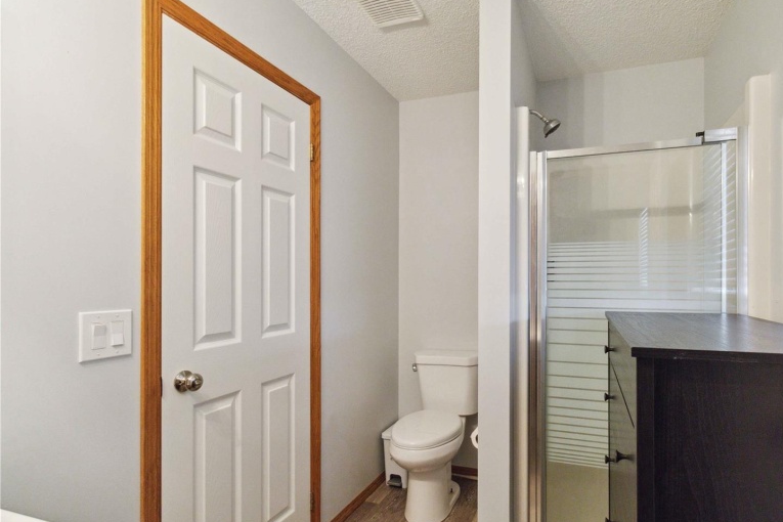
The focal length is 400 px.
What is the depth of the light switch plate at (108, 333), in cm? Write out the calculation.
Endpoints: (78, 336), (132, 336)
Real span: about 14.1 cm
Span in pixels = 132 - 78 = 54 px
Distance = focal length * real span / span in pixels = 400 * 14.1 / 54 = 104.4 cm
